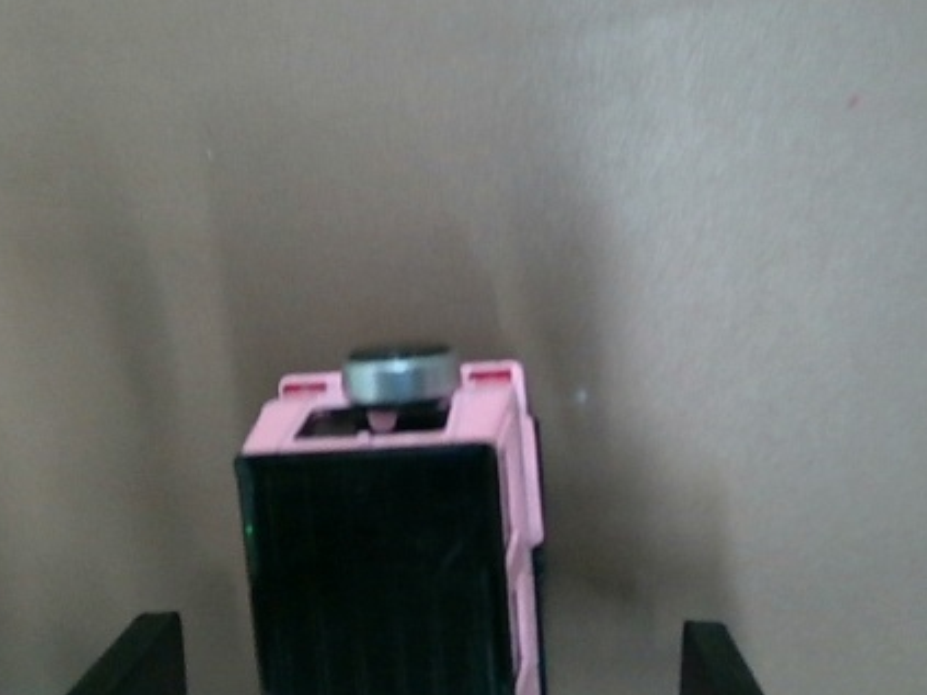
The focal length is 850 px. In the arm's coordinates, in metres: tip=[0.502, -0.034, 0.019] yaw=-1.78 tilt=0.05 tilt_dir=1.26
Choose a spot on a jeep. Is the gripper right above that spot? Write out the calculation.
Jeep: at (391, 625)
Spot straight below the gripper: (440, 641)
Gap right in the picture ~ -0.005 m
Gap up in the picture ~ 0.016 m
Picture right, in the arm's axes = (cos(yaw), sin(yaw)) = (cos(-1.78), sin(-1.78)) = (-0.208, -0.978)
Picture up, in the arm's axes = (-sin(yaw), cos(yaw)) = (0.978, -0.208)
Move = gap right * picture right + gap up * picture up = -0.005 * (-0.208, -0.978) + 0.016 * (0.978, -0.208) = (0.017, 0.002) m
Goal = tip + move = (0.502, -0.034) + (0.017, 0.002) = (0.519, -0.032) m
Distance to move = sqrt(0.017**2 + 0.002**2) = 0.017 m
Lined up (within 0.02 m)? 0.017 < 0.02, so yes
